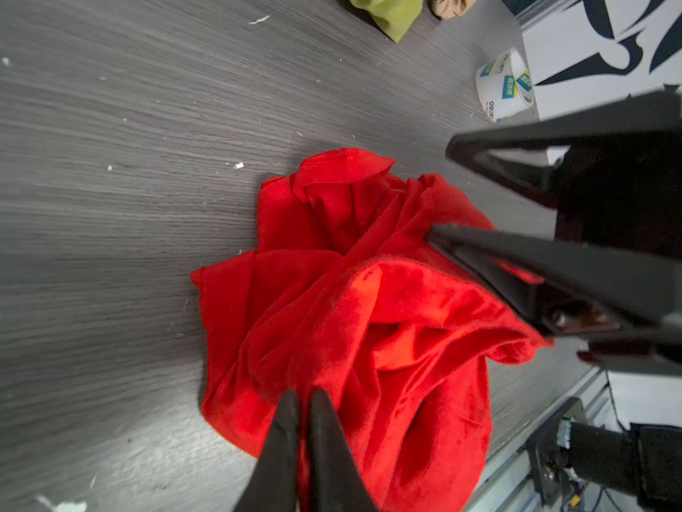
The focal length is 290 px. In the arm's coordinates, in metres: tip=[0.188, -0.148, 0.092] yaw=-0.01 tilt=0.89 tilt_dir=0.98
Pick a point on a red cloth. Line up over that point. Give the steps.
Red cloth: at (344, 310)
Going straight down, the gripper lands at: (227, 377)
Gap right in the picture ≈ 0.016 m
Gap up in the picture ≈ 0.029 m
Picture right, in the arm's axes = (cos(yaw), sin(yaw)) = (cos(-0.01), sin(-0.01)) = (1.000, -0.010)
Picture up, in the arm's axes = (-sin(yaw), cos(yaw)) = (0.010, 1.000)
Move = gap right × picture right + gap up × picture up = 0.016 × (1.000, -0.010) + 0.029 × (0.010, 1.000) = (0.016, 0.029) m
Goal = tip + move = (0.188, -0.148) + (0.016, 0.029) = (0.204, -0.119) m
Length of the move = √(0.016² + 0.029²) = 0.033 m
Lined up before the move (within 0.02 m)? 0.033 ≥ 0.02, so no
